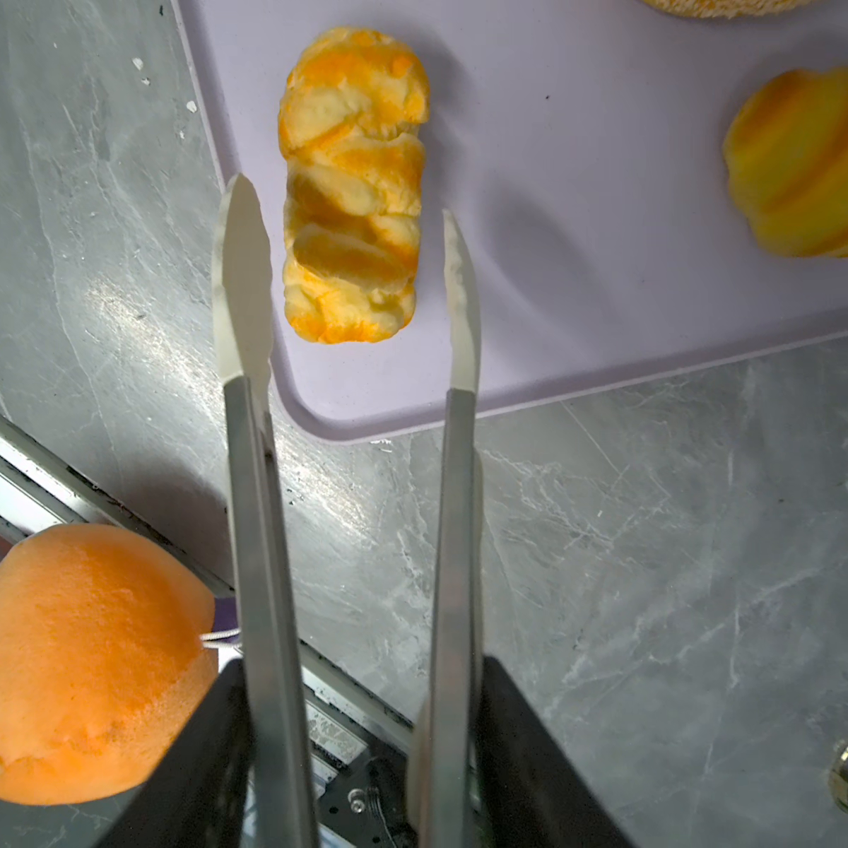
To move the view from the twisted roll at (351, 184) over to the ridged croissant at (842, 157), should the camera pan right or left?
right

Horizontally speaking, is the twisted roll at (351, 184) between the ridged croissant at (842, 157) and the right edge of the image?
no

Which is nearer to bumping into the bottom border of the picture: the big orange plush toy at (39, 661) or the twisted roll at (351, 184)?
the big orange plush toy

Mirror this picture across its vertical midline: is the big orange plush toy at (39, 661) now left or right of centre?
right

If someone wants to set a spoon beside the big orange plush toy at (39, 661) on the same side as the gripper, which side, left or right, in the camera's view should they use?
right

